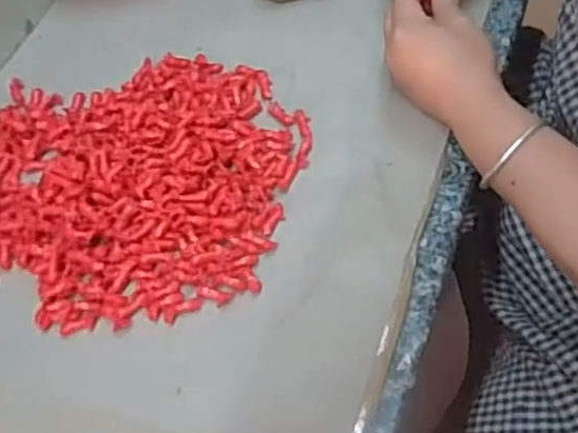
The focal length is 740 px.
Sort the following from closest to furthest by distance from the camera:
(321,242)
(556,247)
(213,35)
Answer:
(556,247) → (321,242) → (213,35)

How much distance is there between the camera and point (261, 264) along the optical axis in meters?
0.489

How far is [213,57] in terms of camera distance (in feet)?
1.964

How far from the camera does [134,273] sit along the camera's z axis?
49.9 cm

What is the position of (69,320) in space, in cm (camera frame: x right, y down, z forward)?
(-12.6, 6.1, 49.3)

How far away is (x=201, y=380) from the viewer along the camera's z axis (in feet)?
1.521

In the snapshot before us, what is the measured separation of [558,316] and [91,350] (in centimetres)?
38.1

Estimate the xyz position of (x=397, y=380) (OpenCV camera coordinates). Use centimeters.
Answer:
(6.4, 9.7, 43.8)

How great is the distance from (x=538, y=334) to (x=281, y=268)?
26.9 centimetres

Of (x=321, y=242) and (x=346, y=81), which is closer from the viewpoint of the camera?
(x=321, y=242)

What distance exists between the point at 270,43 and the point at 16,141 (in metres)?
0.191

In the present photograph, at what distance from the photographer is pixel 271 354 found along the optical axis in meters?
0.468

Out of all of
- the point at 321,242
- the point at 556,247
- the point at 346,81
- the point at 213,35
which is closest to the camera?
the point at 556,247

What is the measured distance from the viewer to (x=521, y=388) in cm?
63.8

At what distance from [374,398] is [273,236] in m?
0.126

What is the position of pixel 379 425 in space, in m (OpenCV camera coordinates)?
(0.052, 0.119, 0.427)

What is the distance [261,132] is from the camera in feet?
1.766

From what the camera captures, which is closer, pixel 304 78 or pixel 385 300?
pixel 385 300

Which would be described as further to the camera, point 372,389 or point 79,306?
point 79,306

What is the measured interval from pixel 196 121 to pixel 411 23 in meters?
0.167

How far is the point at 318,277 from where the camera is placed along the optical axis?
0.480 metres

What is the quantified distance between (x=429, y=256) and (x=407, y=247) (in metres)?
0.016

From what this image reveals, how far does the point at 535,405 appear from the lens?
621mm
